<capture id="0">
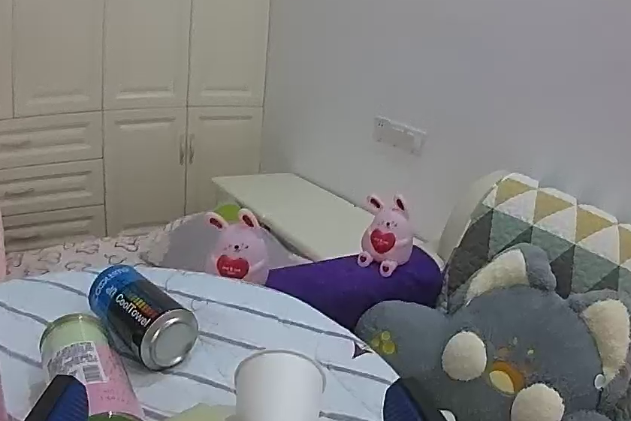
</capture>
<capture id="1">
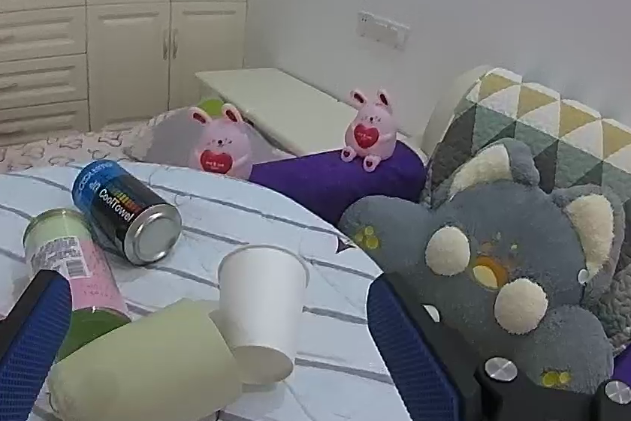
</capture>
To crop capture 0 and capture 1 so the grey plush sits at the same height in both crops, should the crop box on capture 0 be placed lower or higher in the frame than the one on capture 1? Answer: lower
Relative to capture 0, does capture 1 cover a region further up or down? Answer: down
